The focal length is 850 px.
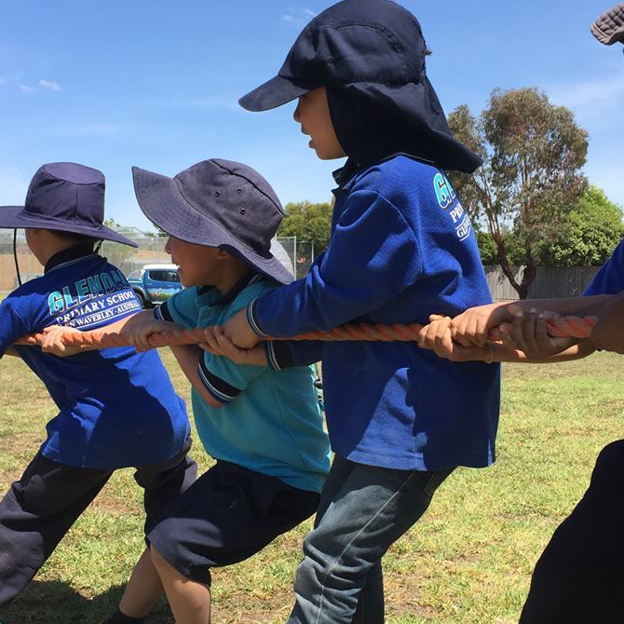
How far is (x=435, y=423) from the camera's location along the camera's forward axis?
2.20m

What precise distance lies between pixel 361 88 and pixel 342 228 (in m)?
0.37

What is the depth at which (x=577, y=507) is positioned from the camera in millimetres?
2322

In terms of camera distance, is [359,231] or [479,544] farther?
[479,544]

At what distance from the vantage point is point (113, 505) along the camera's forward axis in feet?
16.7

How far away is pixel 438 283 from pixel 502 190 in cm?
3808

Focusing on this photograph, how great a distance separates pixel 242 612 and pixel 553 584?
168 centimetres

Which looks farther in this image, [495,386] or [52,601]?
[52,601]

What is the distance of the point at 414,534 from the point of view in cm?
460

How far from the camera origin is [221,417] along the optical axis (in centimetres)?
271

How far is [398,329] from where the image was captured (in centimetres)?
217

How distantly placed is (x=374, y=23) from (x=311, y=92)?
0.87 ft

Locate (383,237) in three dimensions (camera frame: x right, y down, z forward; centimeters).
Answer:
(18, -19, 213)

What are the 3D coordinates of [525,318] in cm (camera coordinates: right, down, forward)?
(51, 2, 206)

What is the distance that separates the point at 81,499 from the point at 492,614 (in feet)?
5.76

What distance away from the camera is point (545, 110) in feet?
125

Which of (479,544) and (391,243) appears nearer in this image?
(391,243)

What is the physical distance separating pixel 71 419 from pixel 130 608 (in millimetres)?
722

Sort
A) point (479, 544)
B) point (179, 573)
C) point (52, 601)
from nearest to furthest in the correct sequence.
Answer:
point (179, 573)
point (52, 601)
point (479, 544)

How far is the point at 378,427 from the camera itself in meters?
2.20

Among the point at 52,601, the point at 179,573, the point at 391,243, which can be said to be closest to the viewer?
the point at 391,243

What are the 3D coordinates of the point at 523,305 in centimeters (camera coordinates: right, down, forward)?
(52, -2, 211)

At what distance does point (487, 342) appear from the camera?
2.07 meters
